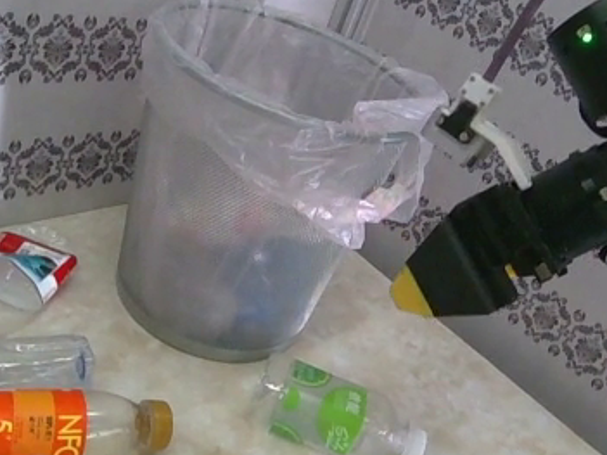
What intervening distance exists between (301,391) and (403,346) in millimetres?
230

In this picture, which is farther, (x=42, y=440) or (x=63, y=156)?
(x=63, y=156)

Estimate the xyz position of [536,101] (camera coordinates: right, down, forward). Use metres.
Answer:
(0.267, -0.145, 0.778)

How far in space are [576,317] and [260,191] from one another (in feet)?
1.506

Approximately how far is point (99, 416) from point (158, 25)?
31.5 cm

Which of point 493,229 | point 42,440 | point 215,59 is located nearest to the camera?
point 493,229

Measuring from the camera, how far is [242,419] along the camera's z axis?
623 millimetres

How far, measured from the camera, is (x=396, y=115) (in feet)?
1.844

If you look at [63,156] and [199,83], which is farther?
[63,156]

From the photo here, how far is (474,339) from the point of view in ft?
2.914

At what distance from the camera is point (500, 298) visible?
0.380 m

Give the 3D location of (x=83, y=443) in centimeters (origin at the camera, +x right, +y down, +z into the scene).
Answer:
(-16.0, 15.8, 49.6)

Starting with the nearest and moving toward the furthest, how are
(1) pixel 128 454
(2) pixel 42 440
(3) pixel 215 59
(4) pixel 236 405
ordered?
(2) pixel 42 440
(1) pixel 128 454
(4) pixel 236 405
(3) pixel 215 59

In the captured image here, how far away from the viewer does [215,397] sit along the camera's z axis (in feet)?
2.077

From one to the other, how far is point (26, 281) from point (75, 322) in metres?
0.061

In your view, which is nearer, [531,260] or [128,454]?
[531,260]

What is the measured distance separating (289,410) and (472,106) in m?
0.316

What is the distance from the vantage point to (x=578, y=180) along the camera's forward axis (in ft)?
1.284

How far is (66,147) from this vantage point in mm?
724

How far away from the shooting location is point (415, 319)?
85.0 cm

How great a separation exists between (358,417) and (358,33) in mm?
526

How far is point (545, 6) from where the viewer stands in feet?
2.449

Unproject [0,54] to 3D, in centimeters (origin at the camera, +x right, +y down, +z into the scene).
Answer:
(-27.4, -15.7, 61.0)
